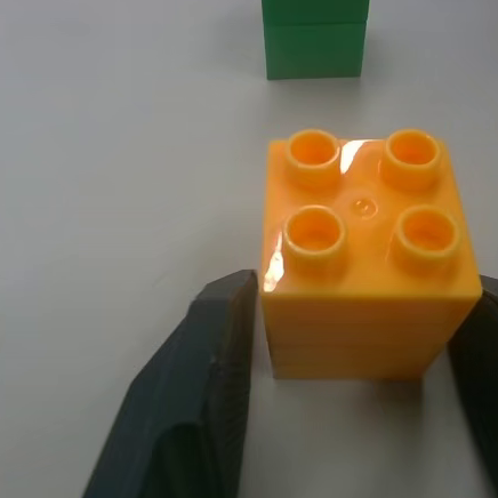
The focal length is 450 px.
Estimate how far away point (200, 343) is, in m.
0.071
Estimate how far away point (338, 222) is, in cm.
6.9
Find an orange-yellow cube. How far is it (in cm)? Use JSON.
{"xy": [370, 283], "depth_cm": 6.9}
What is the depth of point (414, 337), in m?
0.082
